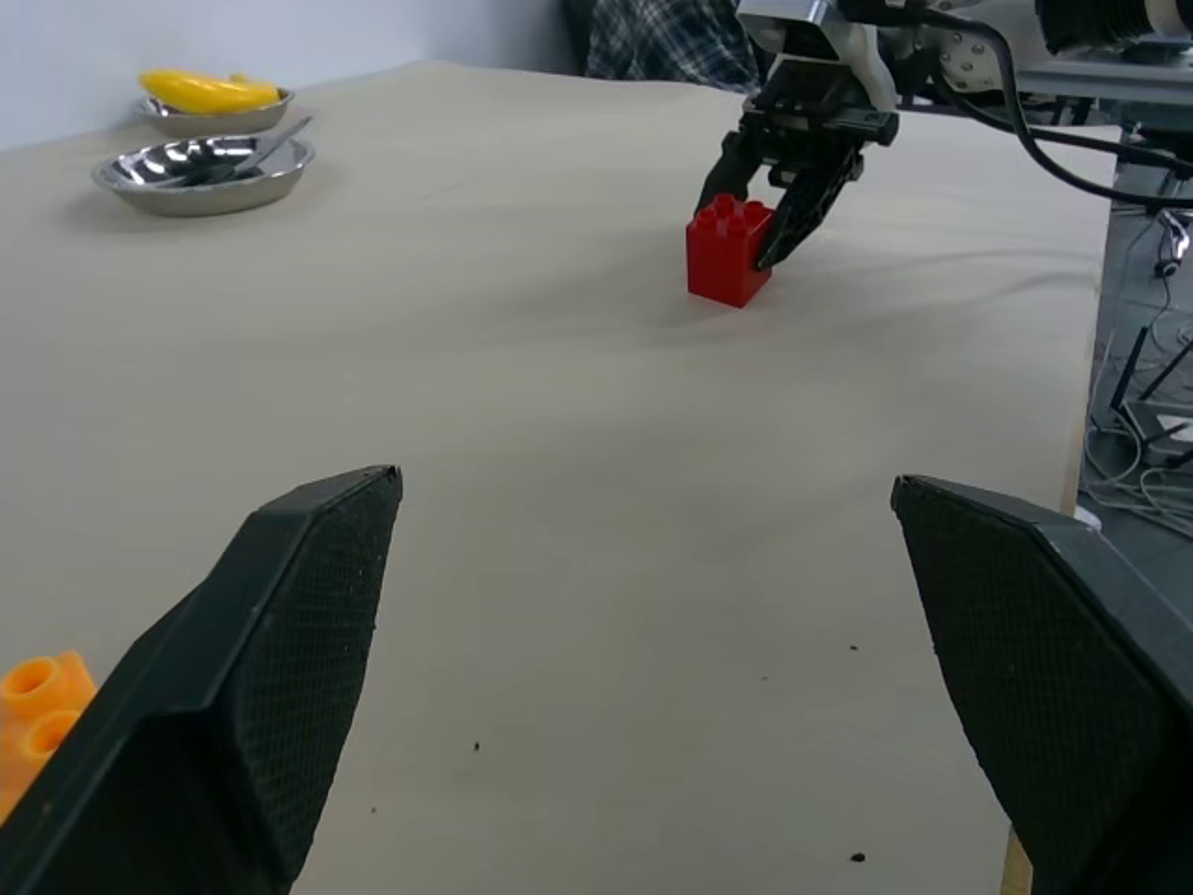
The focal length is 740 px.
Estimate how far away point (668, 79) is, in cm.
91.3
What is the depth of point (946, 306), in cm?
35.6
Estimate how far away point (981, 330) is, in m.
0.34
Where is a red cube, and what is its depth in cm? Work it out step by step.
Position in the image: (727, 234)
Edges: (727, 304), (730, 196)
Span in the image = √((730 − 727)² + (304 − 196)²) = 108 px
True span ≈ 5.2 cm
Distance from the camera = focal length × true span ÷ span in the image = 740 × 5.2 ÷ 108 = 35.6 cm
